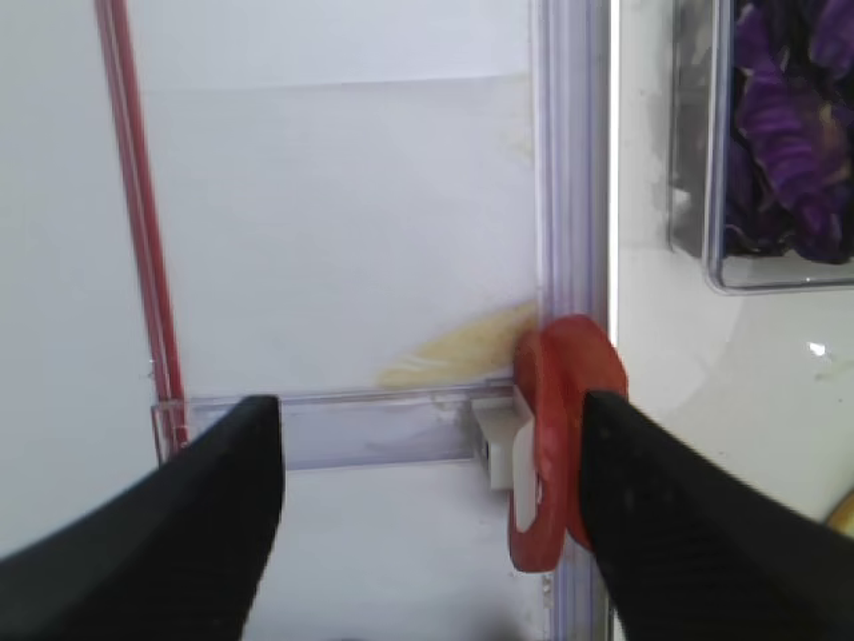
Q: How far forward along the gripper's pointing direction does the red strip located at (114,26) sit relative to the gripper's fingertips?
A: 164 mm
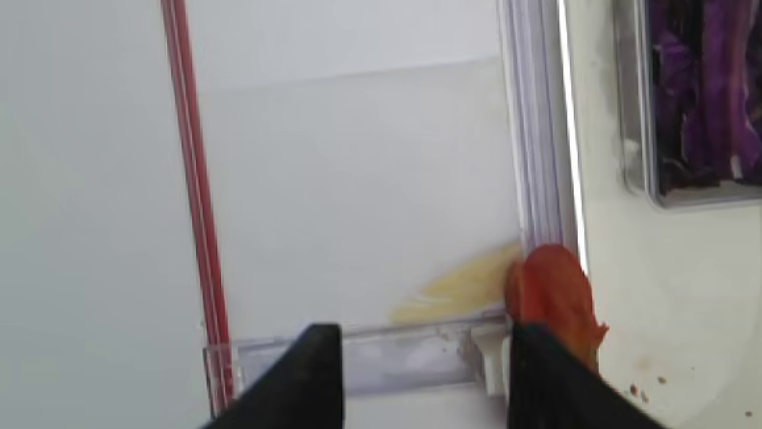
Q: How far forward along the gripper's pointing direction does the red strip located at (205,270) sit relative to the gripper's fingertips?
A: 194 mm
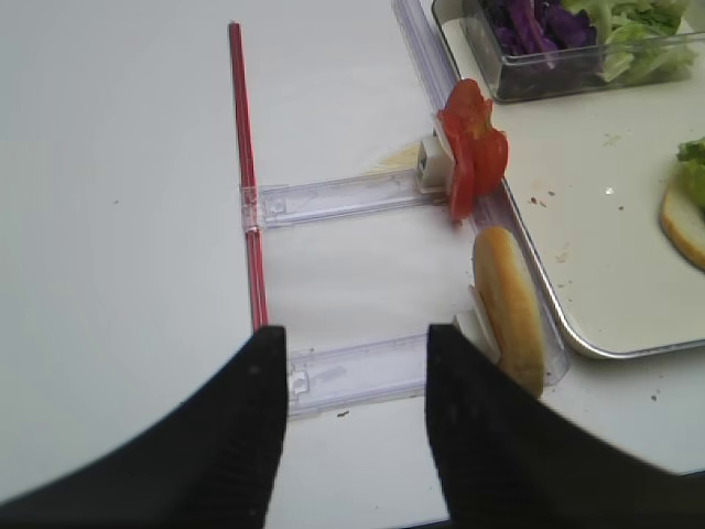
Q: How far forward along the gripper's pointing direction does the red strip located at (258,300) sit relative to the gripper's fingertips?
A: 222 mm
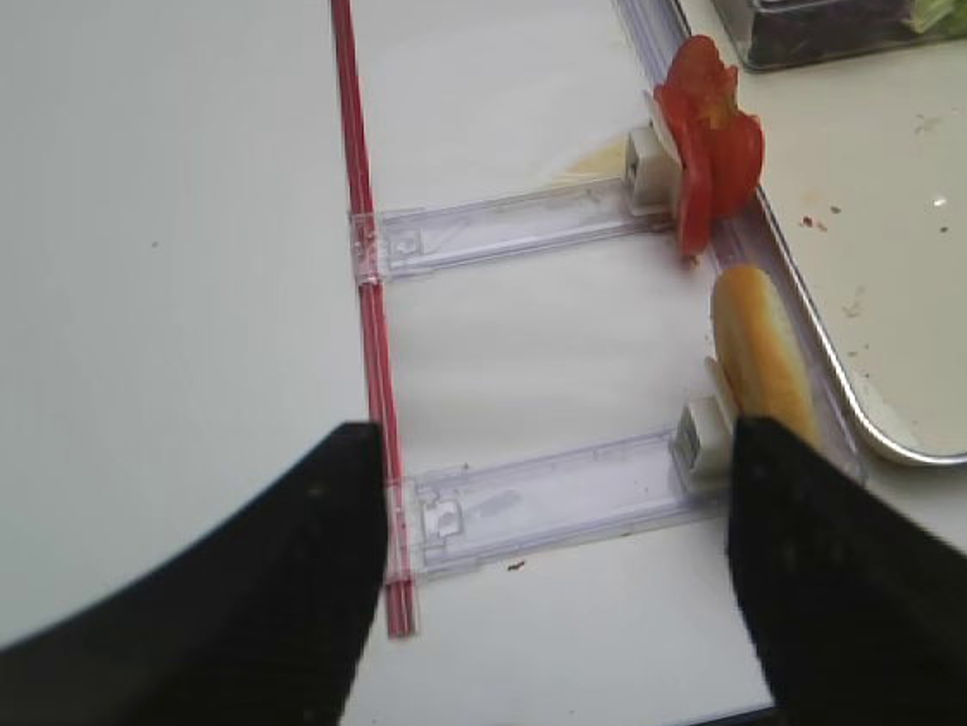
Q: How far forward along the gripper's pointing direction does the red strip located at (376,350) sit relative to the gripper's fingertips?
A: 236 mm
